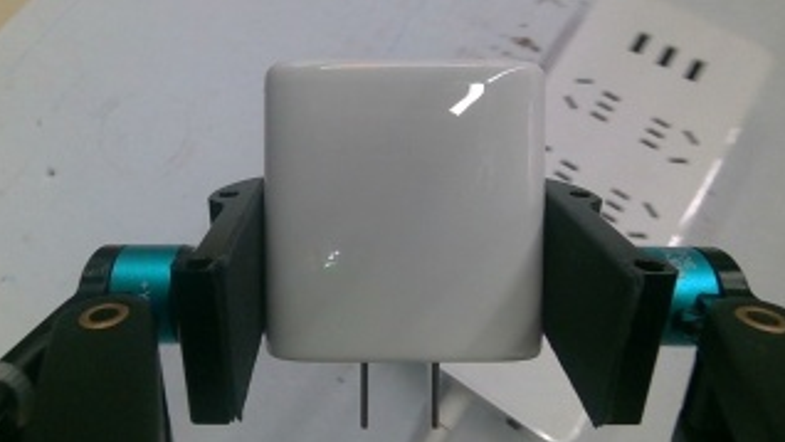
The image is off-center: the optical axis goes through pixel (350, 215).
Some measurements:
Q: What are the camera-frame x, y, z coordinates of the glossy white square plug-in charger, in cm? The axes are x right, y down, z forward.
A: [0.9, -0.3, 9.3]
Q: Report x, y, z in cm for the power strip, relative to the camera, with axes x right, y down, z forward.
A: [14.3, -6.3, 25.2]
